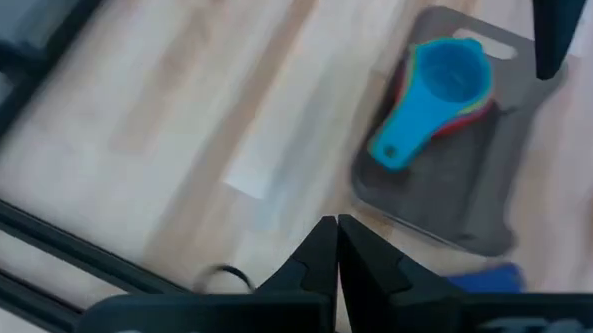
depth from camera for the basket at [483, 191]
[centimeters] 32.5 cm.
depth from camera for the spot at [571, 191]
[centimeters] 32.3 cm.
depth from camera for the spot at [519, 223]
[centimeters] 31.6 cm.
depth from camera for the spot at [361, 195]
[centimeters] 32.7 cm.
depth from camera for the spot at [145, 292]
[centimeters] 29.6 cm.
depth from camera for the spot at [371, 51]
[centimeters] 37.0 cm.
